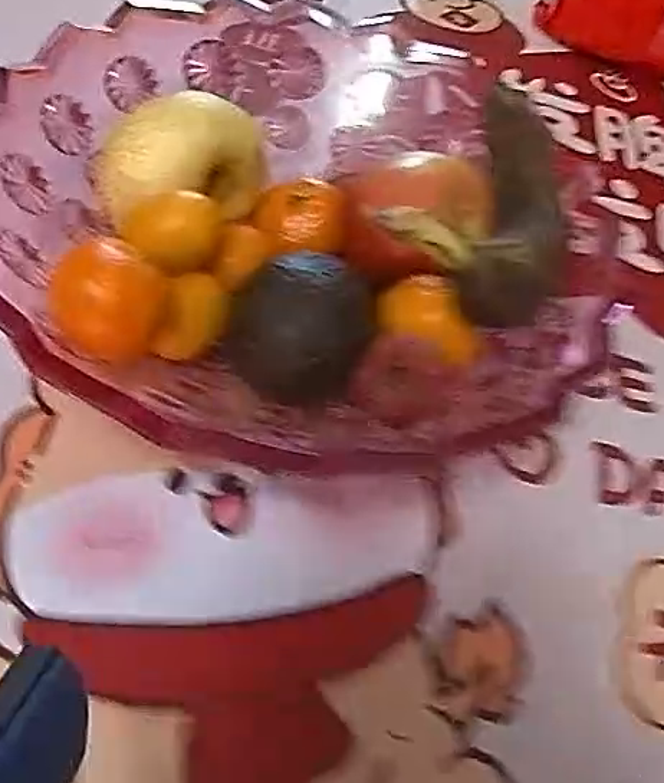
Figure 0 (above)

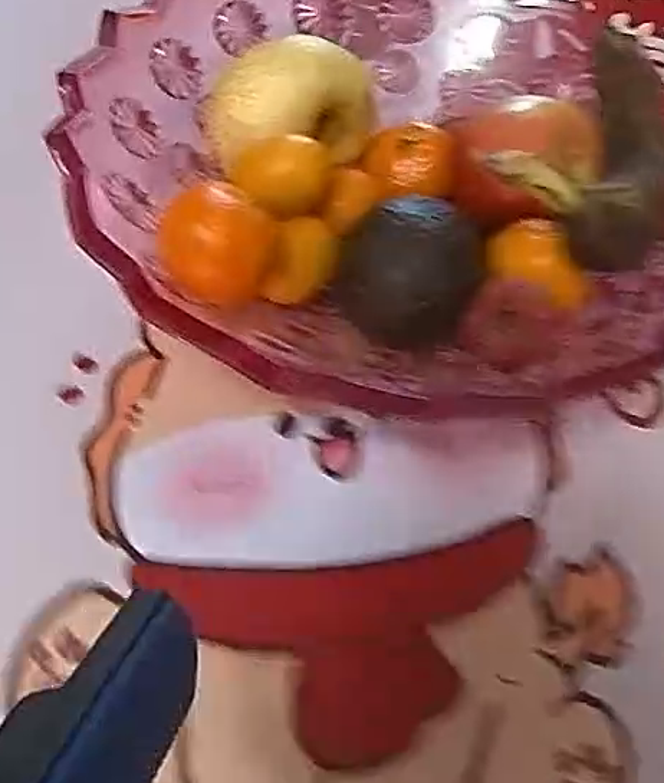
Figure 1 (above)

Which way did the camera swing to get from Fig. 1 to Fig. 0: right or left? right
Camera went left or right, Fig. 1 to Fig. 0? right
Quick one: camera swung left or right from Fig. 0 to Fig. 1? left
